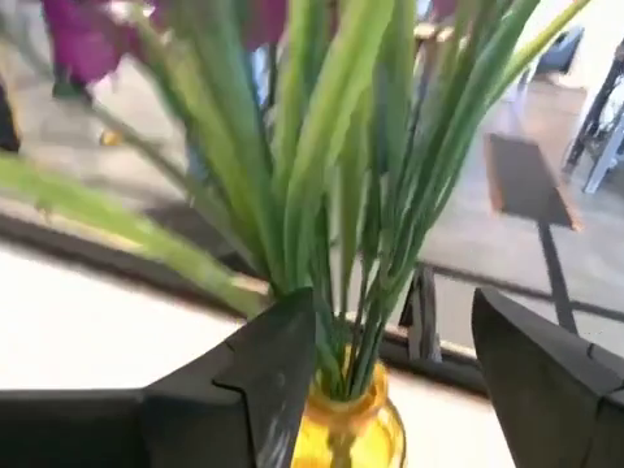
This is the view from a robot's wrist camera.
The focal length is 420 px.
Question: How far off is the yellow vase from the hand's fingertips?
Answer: About 6.3 cm from the yellow vase.

